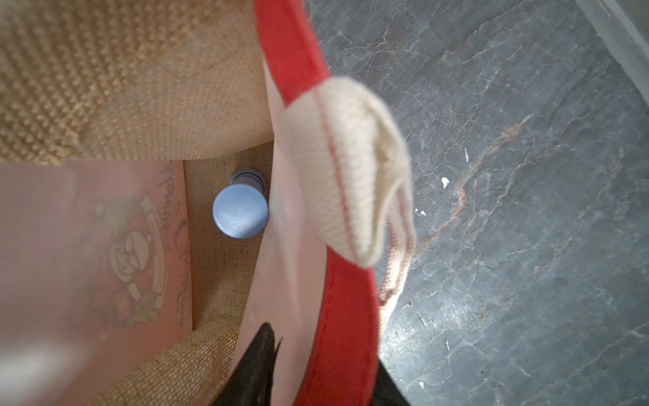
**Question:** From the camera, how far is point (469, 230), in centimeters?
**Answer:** About 24.3 cm.

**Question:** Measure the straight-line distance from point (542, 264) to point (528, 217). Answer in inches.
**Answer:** About 1.8 in.

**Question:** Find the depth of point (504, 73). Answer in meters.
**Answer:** About 0.239 m.

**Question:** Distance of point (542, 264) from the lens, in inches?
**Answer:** About 9.1 in.

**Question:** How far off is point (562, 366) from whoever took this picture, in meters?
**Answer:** About 0.226 m.

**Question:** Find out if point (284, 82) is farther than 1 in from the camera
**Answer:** Yep.

